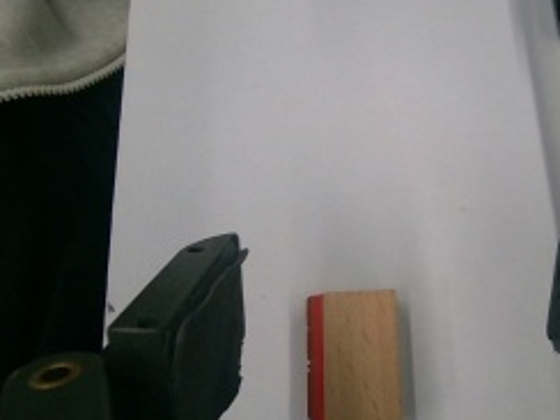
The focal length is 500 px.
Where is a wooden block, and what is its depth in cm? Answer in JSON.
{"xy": [354, 322], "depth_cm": 13.6}
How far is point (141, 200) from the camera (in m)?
0.16
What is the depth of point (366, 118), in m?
0.17
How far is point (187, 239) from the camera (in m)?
0.16
